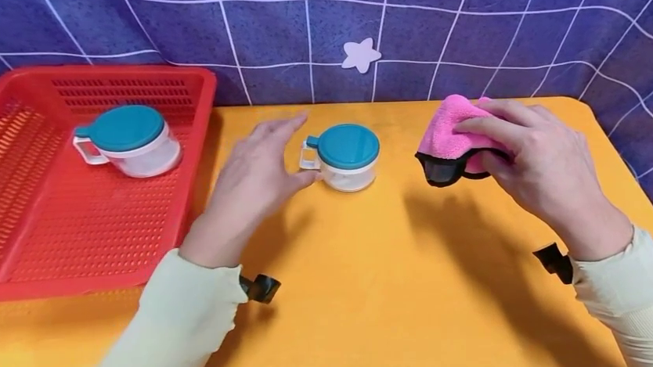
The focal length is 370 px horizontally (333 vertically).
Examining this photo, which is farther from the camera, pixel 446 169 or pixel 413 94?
pixel 413 94

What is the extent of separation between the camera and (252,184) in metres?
0.37

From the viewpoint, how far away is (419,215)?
1.723 ft

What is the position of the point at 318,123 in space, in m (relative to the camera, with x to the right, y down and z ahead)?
(-0.012, -0.110, 0.632)

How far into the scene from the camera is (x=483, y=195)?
540mm

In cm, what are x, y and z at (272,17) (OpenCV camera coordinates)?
(-7.1, -24.6, 51.3)

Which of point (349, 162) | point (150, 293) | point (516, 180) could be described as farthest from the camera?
point (349, 162)

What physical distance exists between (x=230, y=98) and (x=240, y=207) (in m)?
0.36

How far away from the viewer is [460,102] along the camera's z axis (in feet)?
1.20

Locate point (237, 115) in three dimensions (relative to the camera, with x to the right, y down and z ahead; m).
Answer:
(-0.146, -0.126, 0.657)

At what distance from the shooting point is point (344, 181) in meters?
0.56

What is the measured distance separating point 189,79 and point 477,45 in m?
0.44

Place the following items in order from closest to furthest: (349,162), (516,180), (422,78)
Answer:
(516,180) < (349,162) < (422,78)

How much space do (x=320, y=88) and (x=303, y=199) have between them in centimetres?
21.8

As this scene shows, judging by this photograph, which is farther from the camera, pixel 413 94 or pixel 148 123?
pixel 413 94

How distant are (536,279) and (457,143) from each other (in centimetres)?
26.3

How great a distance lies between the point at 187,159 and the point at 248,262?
0.521 feet

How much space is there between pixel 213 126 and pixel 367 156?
28.6cm

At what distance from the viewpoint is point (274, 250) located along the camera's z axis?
510 millimetres

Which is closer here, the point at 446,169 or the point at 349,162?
the point at 446,169

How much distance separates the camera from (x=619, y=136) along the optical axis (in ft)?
1.92

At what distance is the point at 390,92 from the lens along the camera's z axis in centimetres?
64.8

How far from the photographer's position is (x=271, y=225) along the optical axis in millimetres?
533
